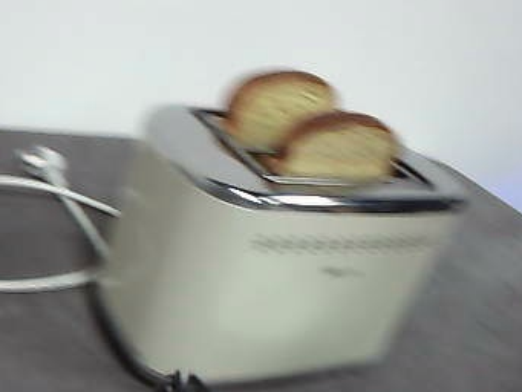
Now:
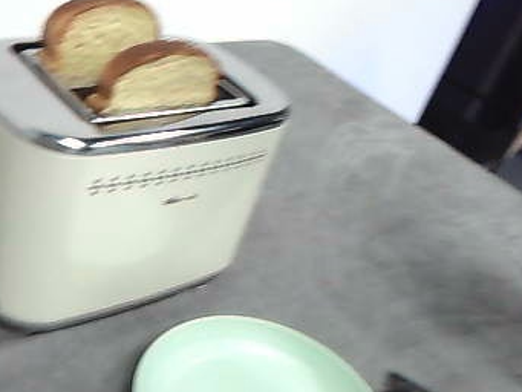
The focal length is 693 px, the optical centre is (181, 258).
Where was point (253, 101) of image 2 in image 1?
[427, 185]
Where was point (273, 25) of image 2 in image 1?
[427, 140]
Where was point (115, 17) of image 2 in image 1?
[298, 94]
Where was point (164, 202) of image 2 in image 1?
[325, 273]
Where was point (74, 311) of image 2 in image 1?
[215, 375]
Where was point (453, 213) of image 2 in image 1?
out of view
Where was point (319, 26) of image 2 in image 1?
[474, 147]
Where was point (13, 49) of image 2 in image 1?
[196, 113]
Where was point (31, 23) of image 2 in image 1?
hidden
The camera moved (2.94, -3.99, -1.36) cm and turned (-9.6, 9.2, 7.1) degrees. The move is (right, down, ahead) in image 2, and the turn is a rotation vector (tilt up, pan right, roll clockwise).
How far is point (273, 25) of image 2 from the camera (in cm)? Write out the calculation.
Same point in image 1: (427, 140)
Lens distortion: small
With the camera's turn undone = (427, 140) rotated by (9.6, -9.2, -7.1) degrees = (292, 0)
Shift in y = 0 − 25 = -25 px
Pixels from centre = 0 − 258 = -258 px
Depth = (focal length × move down − pixels from centre × move ahead) ÷ shift = (693 × (-3.99) − (-258) × (-1.36)) ÷ (-25) = (-2765.07 − 350.88) ÷ (-25) = -3115.95 ÷ (-25) = 124.6 cm
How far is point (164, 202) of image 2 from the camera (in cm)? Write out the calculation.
Same point in image 1: (325, 273)
Lens distortion: small
With the camera's turn undone = (325, 273) rotated by (9.6, -9.2, -7.1) degrees = (206, 146)
Shift in y = 146 − 202 = -56 px
Pixels from centre = 146 − 258 = -112 px
Depth = (focal length × move down − pixels from centre × move ahead) ÷ shift = (693 × (-3.99) − (-112) × (-1.36)) ÷ (-56) = (-2765.07 − 152.32) ÷ (-56) = -2917.39 ÷ (-56) = 52.1 cm
